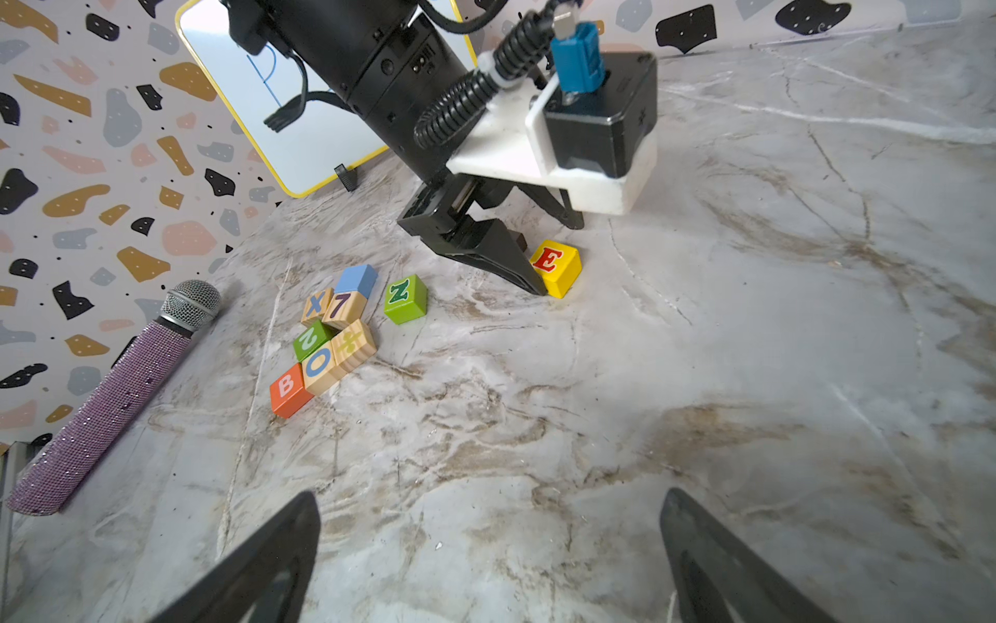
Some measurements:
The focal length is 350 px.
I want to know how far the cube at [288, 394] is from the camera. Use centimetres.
27.4 cm.
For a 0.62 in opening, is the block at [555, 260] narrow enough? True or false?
False.
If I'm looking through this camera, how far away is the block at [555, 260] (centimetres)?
23.6 cm.
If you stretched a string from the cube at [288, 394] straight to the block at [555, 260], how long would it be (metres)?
0.226 m.
